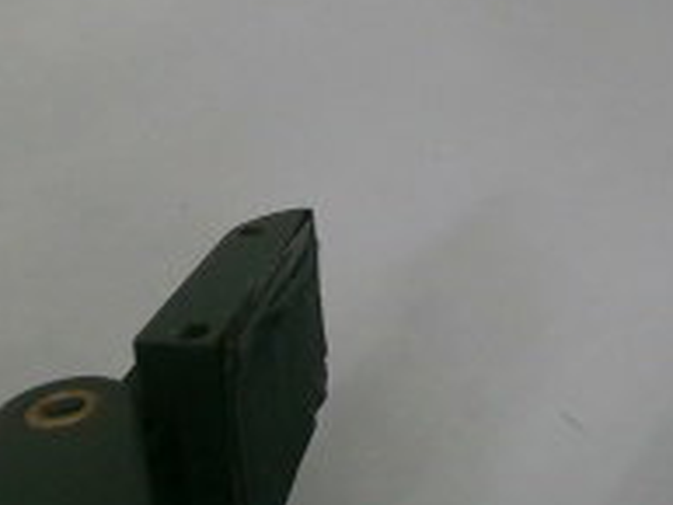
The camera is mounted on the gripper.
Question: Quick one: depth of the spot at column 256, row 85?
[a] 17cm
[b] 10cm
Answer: a

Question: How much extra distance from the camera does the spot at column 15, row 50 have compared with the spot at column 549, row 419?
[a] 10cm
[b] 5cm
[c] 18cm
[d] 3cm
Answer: d

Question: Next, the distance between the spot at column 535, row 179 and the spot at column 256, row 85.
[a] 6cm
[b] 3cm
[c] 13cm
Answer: a

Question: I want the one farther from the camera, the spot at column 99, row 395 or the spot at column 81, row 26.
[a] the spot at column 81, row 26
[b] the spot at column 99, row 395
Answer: a

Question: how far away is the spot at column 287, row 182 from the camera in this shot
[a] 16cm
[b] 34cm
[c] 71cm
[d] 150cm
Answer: a

